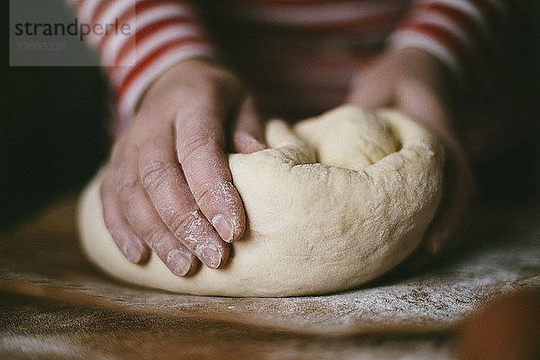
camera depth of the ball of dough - 48 cm.
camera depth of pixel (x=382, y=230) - 50 cm.
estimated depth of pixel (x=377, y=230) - 50 cm.
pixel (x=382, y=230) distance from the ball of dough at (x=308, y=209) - 5 cm.
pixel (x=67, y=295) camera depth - 51 cm.
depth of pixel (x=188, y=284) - 51 cm.
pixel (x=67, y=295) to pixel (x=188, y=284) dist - 8 cm.
